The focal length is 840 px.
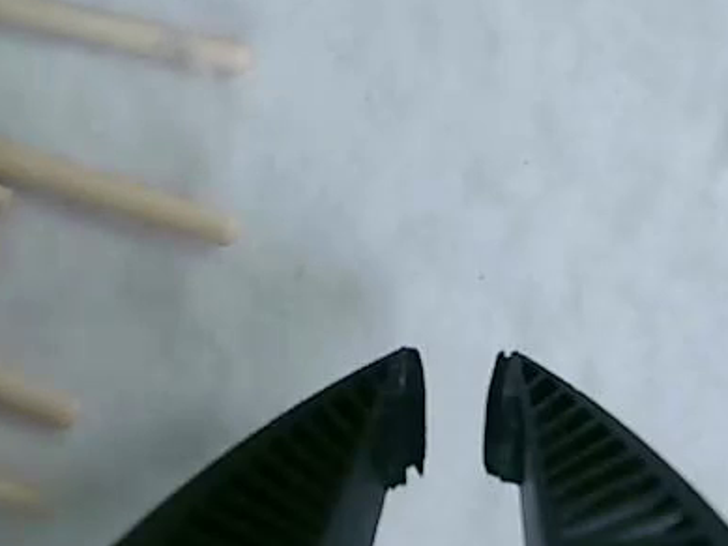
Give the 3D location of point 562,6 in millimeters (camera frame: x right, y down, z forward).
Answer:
(49, -66, 203)

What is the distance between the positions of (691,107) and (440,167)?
6.9cm

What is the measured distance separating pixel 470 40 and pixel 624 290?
0.07 meters

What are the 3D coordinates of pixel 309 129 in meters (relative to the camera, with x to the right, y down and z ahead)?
(-0.012, -0.032, 0.190)

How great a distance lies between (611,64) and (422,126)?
0.05 metres

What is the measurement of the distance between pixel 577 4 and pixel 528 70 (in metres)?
0.02

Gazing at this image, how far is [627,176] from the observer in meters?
0.20

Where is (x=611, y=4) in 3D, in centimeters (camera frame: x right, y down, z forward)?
(6.2, -6.8, 20.5)

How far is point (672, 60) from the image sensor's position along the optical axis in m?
0.21

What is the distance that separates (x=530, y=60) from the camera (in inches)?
7.88

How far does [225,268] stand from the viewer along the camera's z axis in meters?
0.18

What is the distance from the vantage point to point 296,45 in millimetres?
191

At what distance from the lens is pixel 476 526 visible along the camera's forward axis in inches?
7.26

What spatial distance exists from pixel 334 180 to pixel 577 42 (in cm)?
7.1

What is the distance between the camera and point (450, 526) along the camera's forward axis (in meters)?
0.18

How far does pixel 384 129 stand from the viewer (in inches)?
7.58

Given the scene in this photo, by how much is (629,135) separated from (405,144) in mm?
58

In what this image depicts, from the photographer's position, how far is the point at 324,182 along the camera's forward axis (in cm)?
18.9
